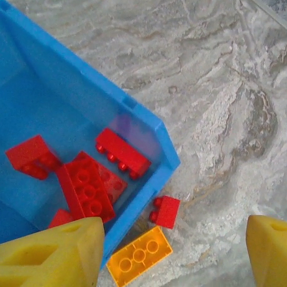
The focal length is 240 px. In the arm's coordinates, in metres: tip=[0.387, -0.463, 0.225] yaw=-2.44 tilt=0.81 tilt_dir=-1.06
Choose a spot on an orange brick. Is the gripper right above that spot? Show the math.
Orange brick: pixel (140, 256)
Going straight down, the gripper lands at: (139, 227)
Offset right in the image ≈ 0.001 m
Offset up in the image ≈ -0.028 m
Image right, in the arm's axes = (cos(yaw), sin(yaw)) = (cos(-2.44), sin(-2.44)) = (-0.764, -0.645)
Image up, in the arm's axes = (-sin(yaw), cos(yaw)) = (0.645, -0.764)
Move = offset right × image right + offset up × image up = 0.001 × (-0.764, -0.645) + (-0.028) × (0.645, -0.764) = (-0.019, 0.021) m
New position = tip + move = (0.387, -0.463) + (-0.019, 0.021) = (0.368, -0.442) m
Distance to move = √((-0.019)² + 0.021²) = 0.028 m
Lined up (within 0.02 m)? 0.028 ≥ 0.02, so no
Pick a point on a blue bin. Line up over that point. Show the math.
Blue bin: pixel (146, 119)
Going straight down, the gripper lands at: (139, 227)
Offset right in the image ≈ -0.006 m (as if seen from straight overhead; perspective puts the point's pixel right of the landing spot)
Offset up in the image ≈ 0.083 m
Image right, in the arm's axes = (cos(yaw), sin(yaw)) = (cos(-2.44), sin(-2.44)) = (-0.764, -0.645)
Image up, in the arm's axes = (-sin(yaw), cos(yaw)) = (0.645, -0.764)
Move = offset right × image right + offset up × image up = -0.006 × (-0.764, -0.645) + 0.083 × (0.645, -0.764) = (0.058, -0.060) m
New position = tip + move = (0.387, -0.463) + (0.058, -0.060) = (0.445, -0.523) m
Distance to move = √(0.058² + (-0.060)²) = 0.083 m
Lined up already (within 0.02 m)? 0.083 ≥ 0.02, so no
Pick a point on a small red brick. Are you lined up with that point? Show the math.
Small red brick: pixel (166, 211)
Going straight down, the gripper lands at: (139, 227)
Offset right in the image ≈ 0.026 m
Offset up in the image ≈ 0.016 m
Image right, in the arm's axes = (cos(yaw), sin(yaw)) = (cos(-2.44), sin(-2.44)) = (-0.764, -0.645)
Image up, in the arm's axes = (-sin(yaw), cos(yaw)) = (0.645, -0.764)
Move = offset right × image right + offset up × image up = 0.026 × (-0.764, -0.645) + 0.016 × (0.645, -0.764) = (-0.010, -0.029) m
New position = tip + move = (0.387, -0.463) + (-0.010, -0.029) = (0.377, -0.492) m
Distance to move = √((-0.010)² + (-0.029)²) = 0.031 m
Lined up (within 0.02 m)? 0.031 ≥ 0.02, so no
